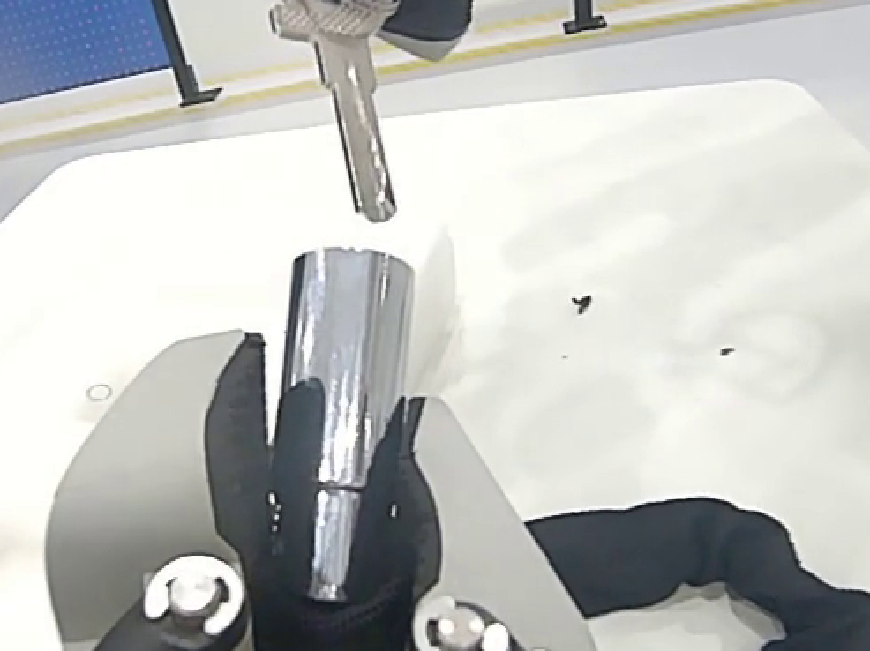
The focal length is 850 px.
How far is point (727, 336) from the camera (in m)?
0.38
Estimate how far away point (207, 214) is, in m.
0.58
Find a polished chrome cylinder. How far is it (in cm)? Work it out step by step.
Location: (348, 299)
Edge pixels: (278, 418), (390, 430)
Size in the image = √((390 − 278)² + (430 − 418)²) = 113 px
Actual size ≈ 1.6 cm
Distance from the camera = focal length × actual size ÷ size in the image = 850 × 1.6 ÷ 113 = 12.0 cm
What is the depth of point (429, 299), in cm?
39.1
